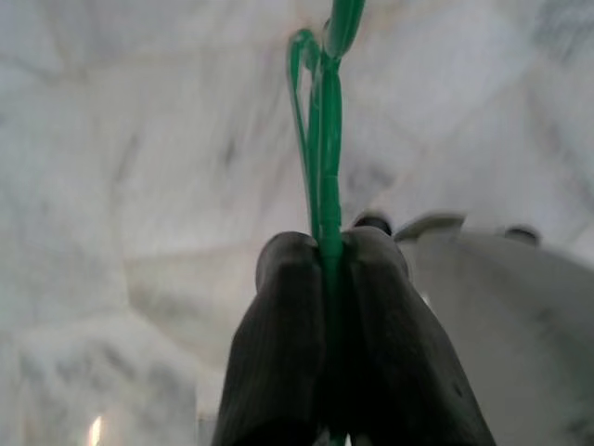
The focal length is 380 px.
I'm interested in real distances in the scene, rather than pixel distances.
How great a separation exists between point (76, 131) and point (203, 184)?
0.231 metres

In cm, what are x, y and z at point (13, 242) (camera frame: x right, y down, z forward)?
(-50.5, 3.5, 65.4)

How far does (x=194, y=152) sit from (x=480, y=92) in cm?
46.4

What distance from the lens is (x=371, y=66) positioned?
0.580 m

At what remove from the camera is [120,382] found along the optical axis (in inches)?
26.84

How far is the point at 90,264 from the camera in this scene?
652 mm

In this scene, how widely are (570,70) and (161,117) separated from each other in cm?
64.7

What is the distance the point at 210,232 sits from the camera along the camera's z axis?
631 mm

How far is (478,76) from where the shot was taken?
0.577 meters

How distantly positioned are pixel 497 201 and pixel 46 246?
30.16 inches

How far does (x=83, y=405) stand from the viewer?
0.694m

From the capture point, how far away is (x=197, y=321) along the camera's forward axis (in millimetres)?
650

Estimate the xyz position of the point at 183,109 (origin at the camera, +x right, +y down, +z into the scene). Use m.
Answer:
(-0.190, -0.184, 0.606)

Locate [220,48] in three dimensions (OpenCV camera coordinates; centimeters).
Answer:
(-12.6, -27.5, 59.0)

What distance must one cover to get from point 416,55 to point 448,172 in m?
0.189

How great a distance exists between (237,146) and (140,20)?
0.249 m

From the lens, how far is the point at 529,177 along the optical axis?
0.592 metres

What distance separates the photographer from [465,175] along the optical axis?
1.950ft
